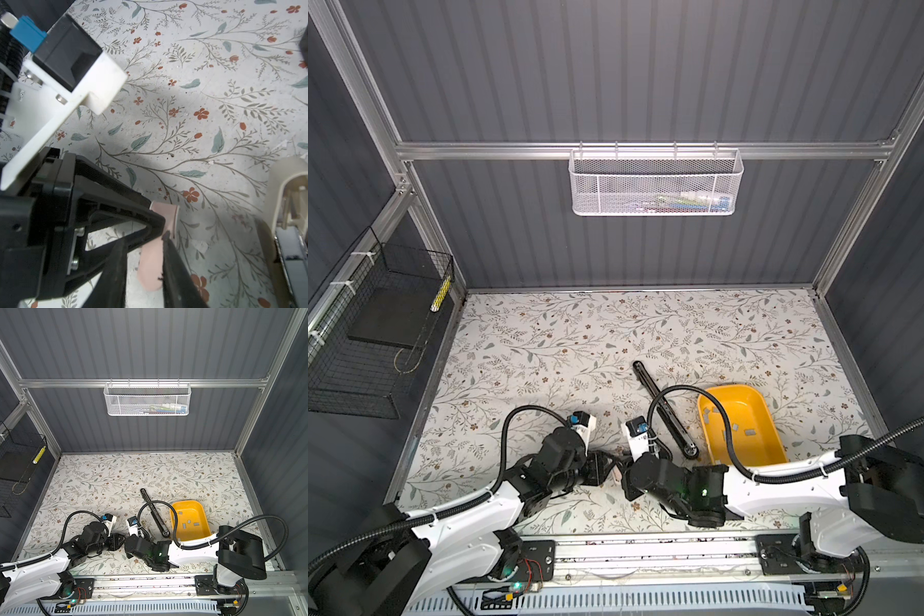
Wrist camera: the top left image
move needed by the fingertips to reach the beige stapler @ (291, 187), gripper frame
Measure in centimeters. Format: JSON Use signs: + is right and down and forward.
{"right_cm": 9.1, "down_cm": -2.1, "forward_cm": 2.2}
